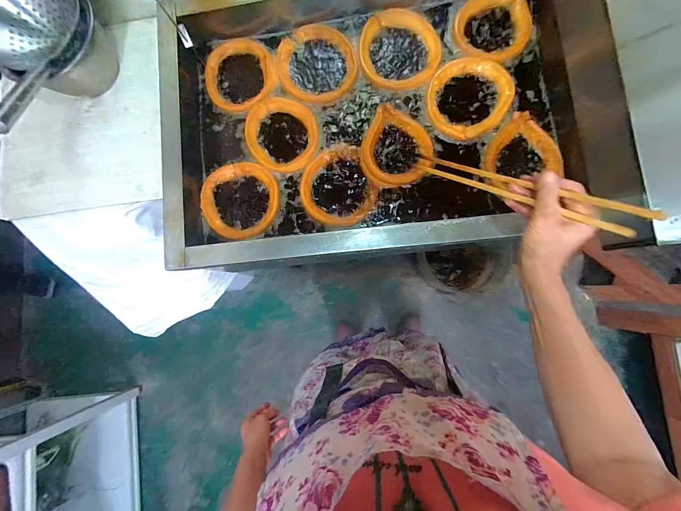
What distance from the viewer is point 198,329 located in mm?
1479

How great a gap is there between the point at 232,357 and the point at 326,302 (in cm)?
54.0

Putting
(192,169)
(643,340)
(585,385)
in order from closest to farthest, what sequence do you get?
1. (585,385)
2. (192,169)
3. (643,340)

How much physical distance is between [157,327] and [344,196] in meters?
0.806

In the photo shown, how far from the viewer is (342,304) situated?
1.427m

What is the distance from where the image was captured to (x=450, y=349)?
135.7 centimetres

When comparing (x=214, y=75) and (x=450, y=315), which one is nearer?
(x=214, y=75)

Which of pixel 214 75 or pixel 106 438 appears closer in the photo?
pixel 214 75

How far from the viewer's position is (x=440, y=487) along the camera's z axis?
0.668 feet

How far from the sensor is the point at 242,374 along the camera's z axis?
1457 millimetres

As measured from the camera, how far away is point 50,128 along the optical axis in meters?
0.701

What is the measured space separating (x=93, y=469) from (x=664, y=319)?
2331 millimetres

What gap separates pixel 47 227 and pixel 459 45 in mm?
1044

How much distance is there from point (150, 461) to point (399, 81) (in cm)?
186.6

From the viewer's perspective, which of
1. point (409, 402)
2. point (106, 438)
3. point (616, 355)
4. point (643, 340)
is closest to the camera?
point (409, 402)

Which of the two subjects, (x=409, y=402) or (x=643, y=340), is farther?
(x=643, y=340)

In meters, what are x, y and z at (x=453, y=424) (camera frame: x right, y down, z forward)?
(0.089, 0.133, 0.237)

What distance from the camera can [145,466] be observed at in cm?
140.8

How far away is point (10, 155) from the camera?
0.703 m

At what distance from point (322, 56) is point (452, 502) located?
0.783 metres

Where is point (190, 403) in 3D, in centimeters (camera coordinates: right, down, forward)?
(-73.8, 72.6, 147.9)

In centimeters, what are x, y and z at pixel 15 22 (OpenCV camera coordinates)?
(-69.3, -49.8, 64.1)

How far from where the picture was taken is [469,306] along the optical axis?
4.192 feet
